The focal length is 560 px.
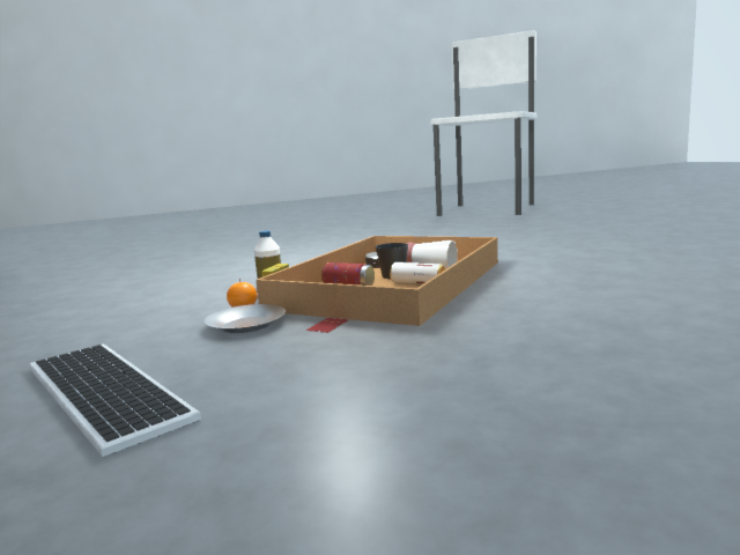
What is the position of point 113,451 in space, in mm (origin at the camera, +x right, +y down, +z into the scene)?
(-321, 218, 703)

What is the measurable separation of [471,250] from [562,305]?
50.2 centimetres

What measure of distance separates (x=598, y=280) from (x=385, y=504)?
0.987 m

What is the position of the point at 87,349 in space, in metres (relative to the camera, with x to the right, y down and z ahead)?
(-0.533, 0.136, 1.057)

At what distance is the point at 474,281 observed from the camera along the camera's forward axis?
4.698 ft

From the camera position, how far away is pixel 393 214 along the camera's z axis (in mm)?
2925

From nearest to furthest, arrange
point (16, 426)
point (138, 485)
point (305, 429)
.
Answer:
point (138, 485) < point (305, 429) < point (16, 426)

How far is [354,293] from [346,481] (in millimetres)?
587

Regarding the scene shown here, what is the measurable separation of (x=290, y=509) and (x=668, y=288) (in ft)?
3.402

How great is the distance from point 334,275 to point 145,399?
0.677m

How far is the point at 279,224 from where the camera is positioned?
9.260 feet

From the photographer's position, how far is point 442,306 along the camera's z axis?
1.226 metres

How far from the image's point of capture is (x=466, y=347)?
983 millimetres

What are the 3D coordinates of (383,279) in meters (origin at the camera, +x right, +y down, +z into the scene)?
(0.036, 0.005, 1.513)

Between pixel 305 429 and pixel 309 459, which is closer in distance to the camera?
pixel 309 459

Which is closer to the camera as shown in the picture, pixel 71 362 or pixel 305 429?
pixel 305 429

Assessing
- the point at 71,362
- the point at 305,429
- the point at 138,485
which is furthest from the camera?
the point at 71,362

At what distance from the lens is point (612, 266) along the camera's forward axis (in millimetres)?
1493

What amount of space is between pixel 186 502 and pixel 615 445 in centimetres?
48.2

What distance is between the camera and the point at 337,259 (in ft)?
5.202

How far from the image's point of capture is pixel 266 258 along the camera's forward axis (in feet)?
4.816

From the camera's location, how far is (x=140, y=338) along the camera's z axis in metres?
1.160

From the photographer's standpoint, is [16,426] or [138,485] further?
[16,426]
